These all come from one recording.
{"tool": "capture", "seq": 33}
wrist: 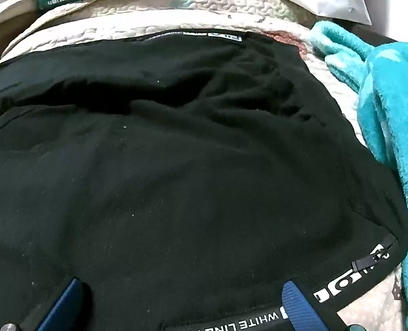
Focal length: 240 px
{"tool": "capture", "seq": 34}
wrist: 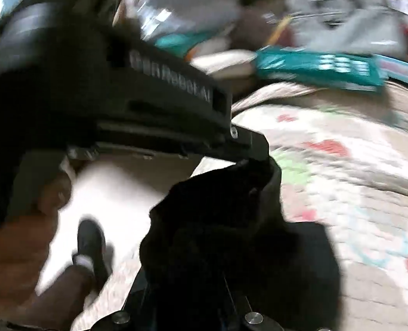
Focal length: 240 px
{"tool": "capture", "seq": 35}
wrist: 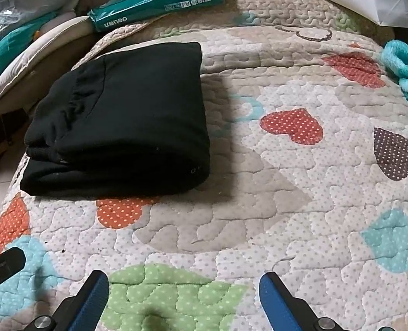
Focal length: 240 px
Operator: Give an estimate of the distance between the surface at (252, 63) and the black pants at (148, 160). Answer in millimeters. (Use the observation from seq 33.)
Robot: 174
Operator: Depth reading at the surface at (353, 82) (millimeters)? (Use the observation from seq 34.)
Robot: 456
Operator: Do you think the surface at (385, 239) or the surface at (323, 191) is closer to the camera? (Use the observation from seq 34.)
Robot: surface at (385, 239)
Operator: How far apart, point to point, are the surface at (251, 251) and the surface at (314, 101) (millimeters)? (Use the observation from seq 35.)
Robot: 198
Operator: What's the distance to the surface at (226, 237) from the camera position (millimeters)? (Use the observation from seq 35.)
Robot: 155
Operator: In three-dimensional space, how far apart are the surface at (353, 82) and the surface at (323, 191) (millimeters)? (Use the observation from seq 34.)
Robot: 337
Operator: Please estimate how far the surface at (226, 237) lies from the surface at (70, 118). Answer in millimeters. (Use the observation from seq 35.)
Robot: 176
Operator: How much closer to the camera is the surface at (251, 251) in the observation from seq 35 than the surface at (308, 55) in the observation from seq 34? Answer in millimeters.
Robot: 399
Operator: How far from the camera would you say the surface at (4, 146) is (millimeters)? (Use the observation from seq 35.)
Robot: 907
